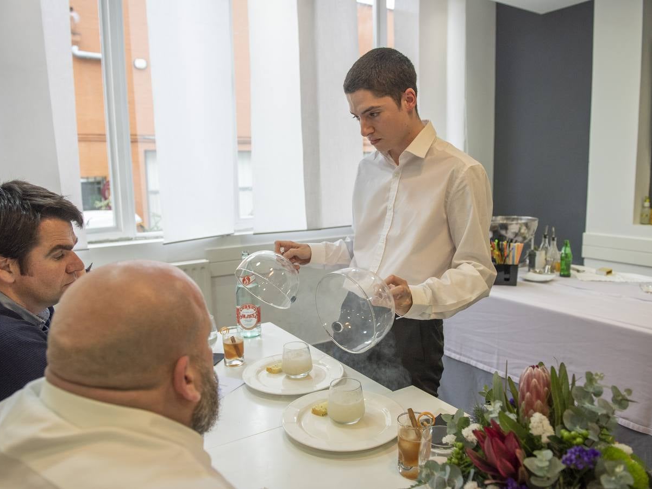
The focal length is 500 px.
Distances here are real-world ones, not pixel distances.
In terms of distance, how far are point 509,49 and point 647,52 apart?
1.12 meters

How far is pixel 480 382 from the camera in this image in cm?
259

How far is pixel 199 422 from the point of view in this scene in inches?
28.9

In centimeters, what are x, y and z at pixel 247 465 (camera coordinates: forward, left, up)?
(106, 17, -47)

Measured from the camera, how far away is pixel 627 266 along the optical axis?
11.5 feet

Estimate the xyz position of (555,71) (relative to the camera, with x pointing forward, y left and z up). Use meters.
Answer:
(3.94, -1.81, 1.36)

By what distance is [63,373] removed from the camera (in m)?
0.63

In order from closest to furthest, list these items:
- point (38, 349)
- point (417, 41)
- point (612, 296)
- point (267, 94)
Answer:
1. point (38, 349)
2. point (612, 296)
3. point (267, 94)
4. point (417, 41)

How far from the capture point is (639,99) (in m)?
3.34

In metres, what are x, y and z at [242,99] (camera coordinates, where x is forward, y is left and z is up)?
(3.08, 0.52, 0.89)

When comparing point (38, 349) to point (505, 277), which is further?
point (505, 277)

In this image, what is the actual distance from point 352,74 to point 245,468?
3.85ft

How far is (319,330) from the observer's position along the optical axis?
3.47 meters

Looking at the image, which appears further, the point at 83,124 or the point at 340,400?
the point at 83,124

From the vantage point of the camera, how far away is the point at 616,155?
3.50m

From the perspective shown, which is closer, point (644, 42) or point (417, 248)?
point (417, 248)

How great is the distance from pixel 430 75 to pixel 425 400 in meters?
3.05

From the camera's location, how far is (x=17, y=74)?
7.55ft

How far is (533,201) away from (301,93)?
2261 millimetres

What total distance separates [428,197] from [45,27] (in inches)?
79.3

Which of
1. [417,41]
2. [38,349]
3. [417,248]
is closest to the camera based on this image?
[38,349]

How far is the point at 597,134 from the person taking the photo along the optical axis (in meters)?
3.60

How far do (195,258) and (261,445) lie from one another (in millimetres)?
2007
